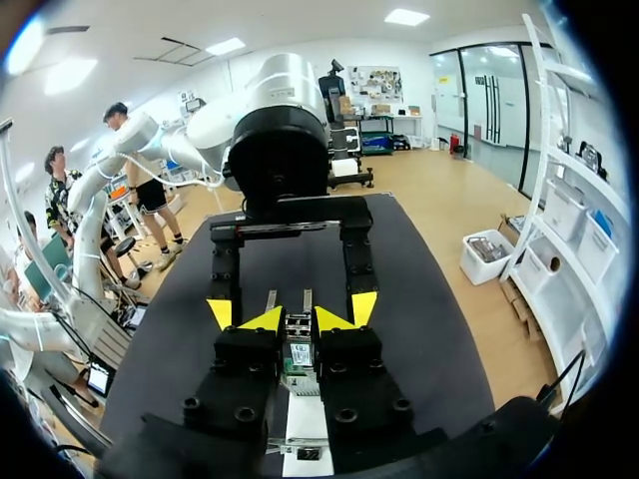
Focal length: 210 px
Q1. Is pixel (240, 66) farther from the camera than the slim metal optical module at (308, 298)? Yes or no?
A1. yes

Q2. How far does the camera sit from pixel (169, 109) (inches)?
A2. 119.0

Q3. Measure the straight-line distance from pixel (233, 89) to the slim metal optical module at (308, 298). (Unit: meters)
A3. 3.842

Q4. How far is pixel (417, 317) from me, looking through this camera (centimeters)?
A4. 29.7

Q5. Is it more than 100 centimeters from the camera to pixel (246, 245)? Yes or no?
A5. no

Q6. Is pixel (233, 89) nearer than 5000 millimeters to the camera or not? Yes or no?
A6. yes

